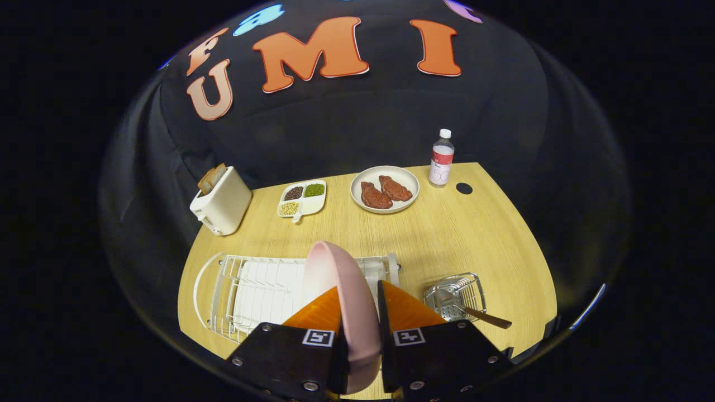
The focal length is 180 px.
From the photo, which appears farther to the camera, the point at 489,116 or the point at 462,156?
the point at 462,156

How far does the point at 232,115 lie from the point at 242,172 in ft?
1.053

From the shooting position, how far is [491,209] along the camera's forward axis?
423 mm

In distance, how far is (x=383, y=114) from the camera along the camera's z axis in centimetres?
51.0

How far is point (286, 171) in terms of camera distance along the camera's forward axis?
27.36 inches

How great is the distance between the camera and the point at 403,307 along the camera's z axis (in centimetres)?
9.5

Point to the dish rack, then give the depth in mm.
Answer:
(251, 290), 327 mm

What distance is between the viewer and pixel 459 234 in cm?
38.9

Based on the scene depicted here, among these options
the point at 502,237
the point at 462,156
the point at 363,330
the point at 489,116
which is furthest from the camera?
the point at 462,156

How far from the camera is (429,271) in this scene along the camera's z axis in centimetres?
33.8

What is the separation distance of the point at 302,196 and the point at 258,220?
0.170 m

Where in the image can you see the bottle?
(442,157)

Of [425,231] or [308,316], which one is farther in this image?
[425,231]

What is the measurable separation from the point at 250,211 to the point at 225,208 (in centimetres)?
11.2

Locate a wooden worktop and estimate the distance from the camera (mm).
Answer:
(446, 234), 394 mm

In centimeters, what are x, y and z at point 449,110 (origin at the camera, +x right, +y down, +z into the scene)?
(28.6, -37.5, 47.6)

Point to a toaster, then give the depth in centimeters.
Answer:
(222, 202), 42.4 centimeters

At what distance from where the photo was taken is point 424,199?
1.593 feet

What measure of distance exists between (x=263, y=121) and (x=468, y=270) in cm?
79.2

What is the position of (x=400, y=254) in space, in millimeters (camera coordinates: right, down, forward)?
(80, 114, 379)

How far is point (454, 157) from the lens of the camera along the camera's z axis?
622mm

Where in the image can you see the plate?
[341,296]
